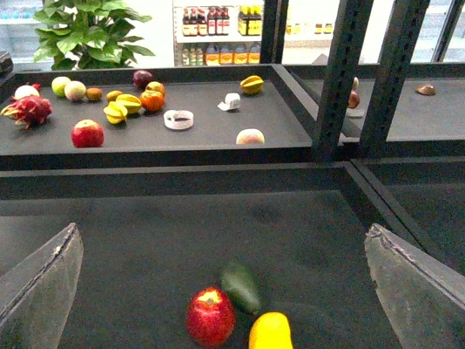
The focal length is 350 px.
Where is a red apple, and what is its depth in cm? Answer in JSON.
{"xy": [210, 313], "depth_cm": 49.8}
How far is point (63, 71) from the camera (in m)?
1.505
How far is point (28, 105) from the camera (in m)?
1.164
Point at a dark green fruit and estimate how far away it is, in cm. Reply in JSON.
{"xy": [239, 285], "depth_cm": 56.7}
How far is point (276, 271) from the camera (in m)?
0.641
